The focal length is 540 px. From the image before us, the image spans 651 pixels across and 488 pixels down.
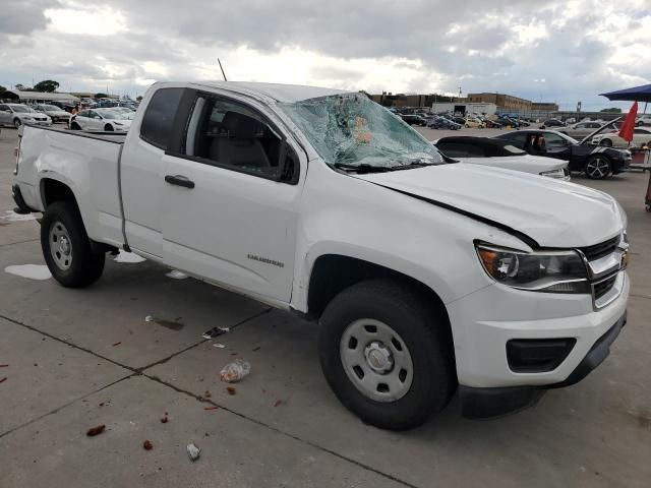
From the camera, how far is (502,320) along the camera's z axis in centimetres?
253

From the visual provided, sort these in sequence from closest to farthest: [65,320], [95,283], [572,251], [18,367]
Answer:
[572,251], [18,367], [65,320], [95,283]

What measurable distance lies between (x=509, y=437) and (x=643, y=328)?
2.35 metres

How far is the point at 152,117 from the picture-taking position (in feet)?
13.6

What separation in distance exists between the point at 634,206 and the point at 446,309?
10.3 m

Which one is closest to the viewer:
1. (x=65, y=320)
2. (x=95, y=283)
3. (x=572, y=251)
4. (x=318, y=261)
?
(x=572, y=251)

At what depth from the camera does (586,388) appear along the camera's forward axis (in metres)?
3.69

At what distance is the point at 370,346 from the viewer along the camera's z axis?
2980mm

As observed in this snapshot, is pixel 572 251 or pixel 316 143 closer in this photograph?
pixel 572 251

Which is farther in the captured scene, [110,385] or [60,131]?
[60,131]

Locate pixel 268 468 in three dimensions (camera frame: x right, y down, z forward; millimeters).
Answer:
(-290, 1131, 2748)

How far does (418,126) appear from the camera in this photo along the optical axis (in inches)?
2594

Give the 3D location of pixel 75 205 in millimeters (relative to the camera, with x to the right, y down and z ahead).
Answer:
(-2236, -341, 4879)

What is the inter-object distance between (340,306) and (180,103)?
6.66 feet

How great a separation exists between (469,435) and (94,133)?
13.9 ft

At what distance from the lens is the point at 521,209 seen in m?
2.79

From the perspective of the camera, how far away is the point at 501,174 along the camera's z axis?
144 inches

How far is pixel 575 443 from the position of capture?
3.07 m

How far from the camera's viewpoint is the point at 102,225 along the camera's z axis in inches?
177

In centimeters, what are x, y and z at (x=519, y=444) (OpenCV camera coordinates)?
(108, 112, 304)

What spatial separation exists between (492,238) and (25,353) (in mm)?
3315

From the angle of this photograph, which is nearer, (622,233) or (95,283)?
(622,233)

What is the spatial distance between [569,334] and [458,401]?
46.5 inches
